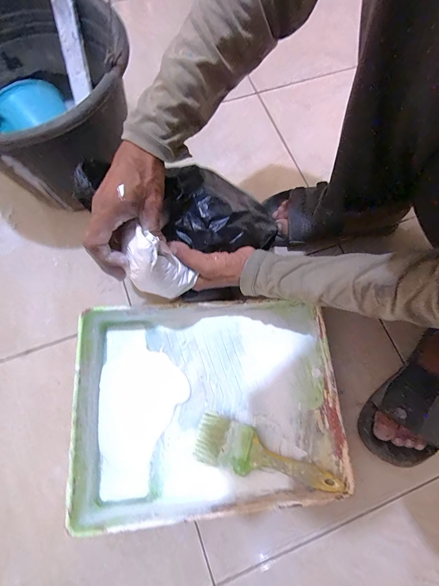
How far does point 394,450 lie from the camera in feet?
1.369

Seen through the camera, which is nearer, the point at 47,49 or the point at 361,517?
the point at 361,517

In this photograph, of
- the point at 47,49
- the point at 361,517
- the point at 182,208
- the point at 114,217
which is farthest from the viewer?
the point at 47,49

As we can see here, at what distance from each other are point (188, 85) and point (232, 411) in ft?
1.331

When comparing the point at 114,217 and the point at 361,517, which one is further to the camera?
the point at 361,517

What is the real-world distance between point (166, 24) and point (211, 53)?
0.715 meters

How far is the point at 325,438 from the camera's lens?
0.400 meters

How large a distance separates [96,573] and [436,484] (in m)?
0.504

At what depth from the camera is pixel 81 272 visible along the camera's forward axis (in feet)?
1.684

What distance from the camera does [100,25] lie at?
0.478 meters

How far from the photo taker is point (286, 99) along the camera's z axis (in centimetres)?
64.4

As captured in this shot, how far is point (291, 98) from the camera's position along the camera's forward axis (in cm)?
64.5

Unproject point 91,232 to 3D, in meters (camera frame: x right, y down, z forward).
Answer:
(-0.126, -0.060, 0.282)

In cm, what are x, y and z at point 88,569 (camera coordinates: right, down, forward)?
(-17.8, 37.7, 38.3)

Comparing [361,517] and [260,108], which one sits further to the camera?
[260,108]

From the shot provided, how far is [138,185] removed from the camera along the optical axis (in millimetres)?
284

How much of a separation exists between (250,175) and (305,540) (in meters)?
0.626

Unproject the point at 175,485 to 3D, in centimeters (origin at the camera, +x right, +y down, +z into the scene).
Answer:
(-6.2, 27.2, 39.7)

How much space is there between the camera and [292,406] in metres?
0.419

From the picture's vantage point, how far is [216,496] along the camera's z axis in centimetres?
38.3

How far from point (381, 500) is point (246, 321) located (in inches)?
13.00

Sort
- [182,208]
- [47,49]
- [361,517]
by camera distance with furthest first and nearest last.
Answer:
[47,49], [361,517], [182,208]

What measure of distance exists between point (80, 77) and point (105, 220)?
373 millimetres
